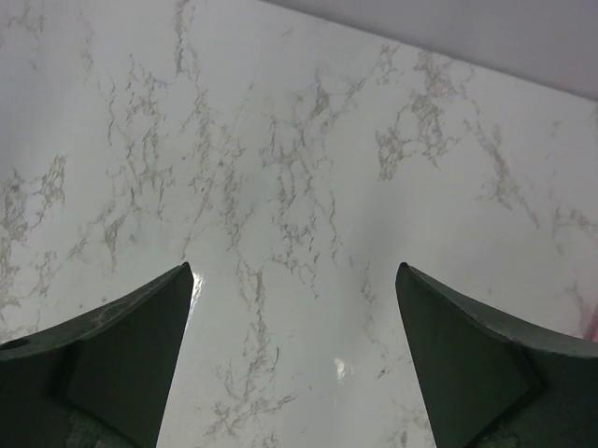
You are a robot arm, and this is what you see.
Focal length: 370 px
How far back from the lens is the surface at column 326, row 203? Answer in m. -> 0.336 m.
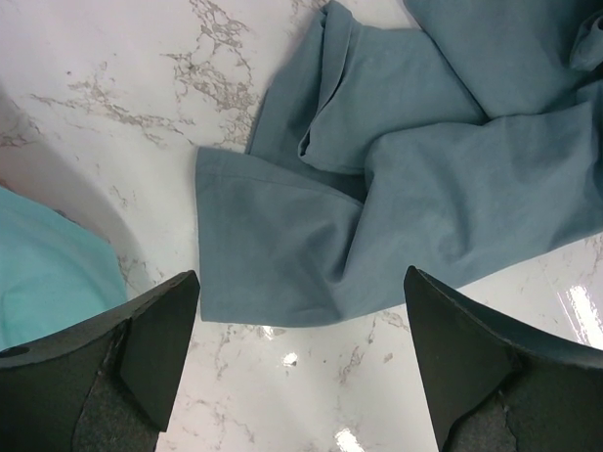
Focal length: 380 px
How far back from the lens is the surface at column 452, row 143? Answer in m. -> 0.293 m.
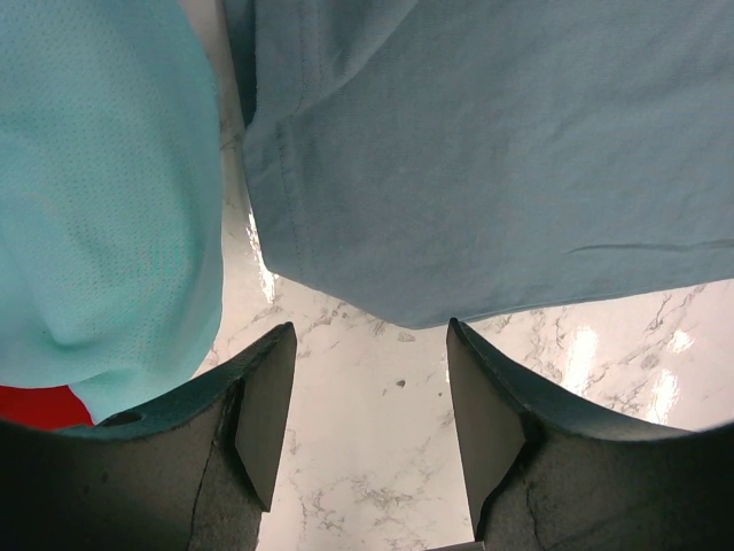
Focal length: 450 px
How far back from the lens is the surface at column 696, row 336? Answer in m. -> 0.283 m.
